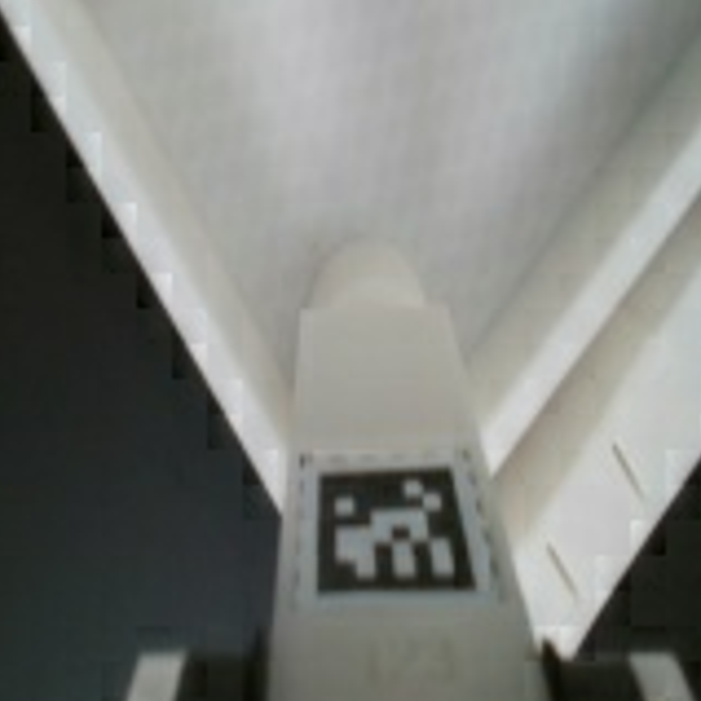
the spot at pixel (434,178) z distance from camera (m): 0.181
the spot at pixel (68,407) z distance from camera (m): 0.189
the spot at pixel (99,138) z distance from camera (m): 0.154
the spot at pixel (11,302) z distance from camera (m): 0.183
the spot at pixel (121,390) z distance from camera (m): 0.189
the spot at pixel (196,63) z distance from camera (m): 0.174
